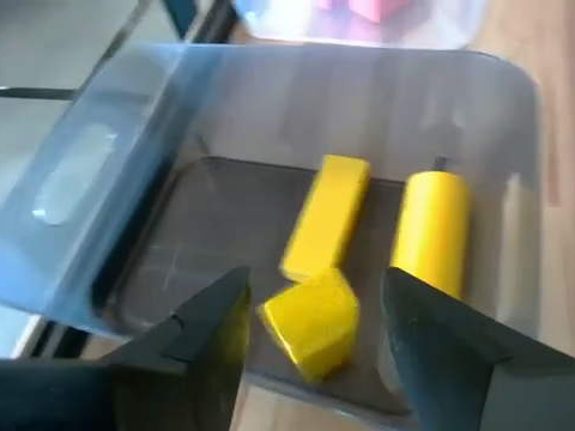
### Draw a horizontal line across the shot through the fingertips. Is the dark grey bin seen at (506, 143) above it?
yes

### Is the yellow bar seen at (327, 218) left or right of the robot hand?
right

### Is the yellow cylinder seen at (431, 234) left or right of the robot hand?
right

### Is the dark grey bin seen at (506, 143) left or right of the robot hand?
right

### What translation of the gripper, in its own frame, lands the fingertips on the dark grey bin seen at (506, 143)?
right: 7.5 cm; up: 3.2 cm; forward: 5.5 cm

